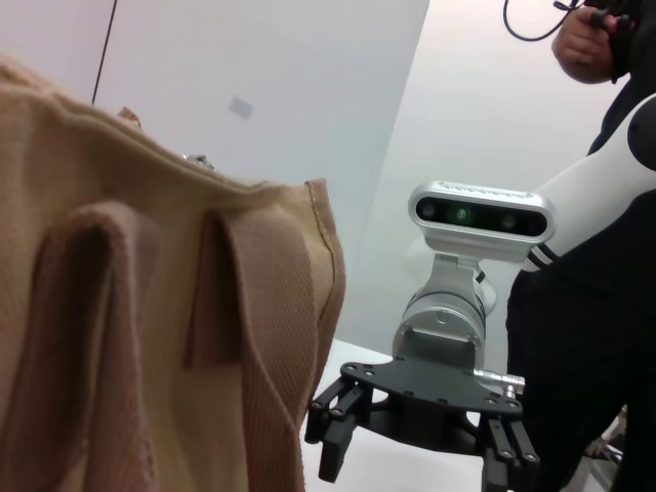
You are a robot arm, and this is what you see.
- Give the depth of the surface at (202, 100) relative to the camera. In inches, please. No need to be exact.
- 33 inches
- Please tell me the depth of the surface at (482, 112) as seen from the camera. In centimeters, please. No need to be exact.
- 194 centimeters
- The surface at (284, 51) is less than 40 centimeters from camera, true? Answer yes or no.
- No
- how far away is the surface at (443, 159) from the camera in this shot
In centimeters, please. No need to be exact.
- 197 centimeters
